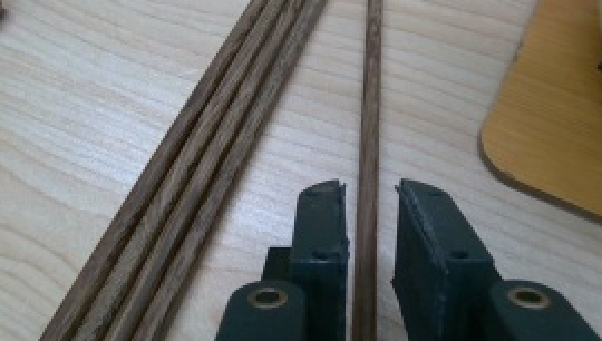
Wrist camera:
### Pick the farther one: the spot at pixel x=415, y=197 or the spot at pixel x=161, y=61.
the spot at pixel x=161, y=61

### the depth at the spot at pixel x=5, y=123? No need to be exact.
0.16 meters

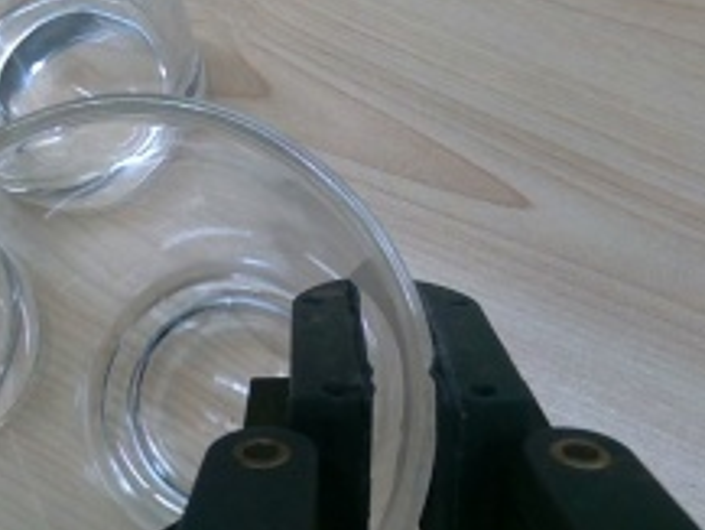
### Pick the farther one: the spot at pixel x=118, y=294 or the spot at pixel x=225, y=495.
the spot at pixel x=118, y=294

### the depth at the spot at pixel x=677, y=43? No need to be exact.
0.18 meters

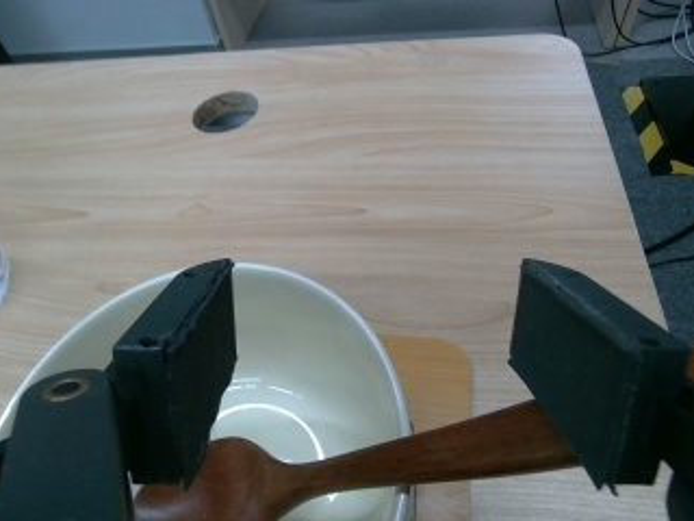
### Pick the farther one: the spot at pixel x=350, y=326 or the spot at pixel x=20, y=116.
the spot at pixel x=20, y=116

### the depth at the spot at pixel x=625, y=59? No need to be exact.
1.31 meters

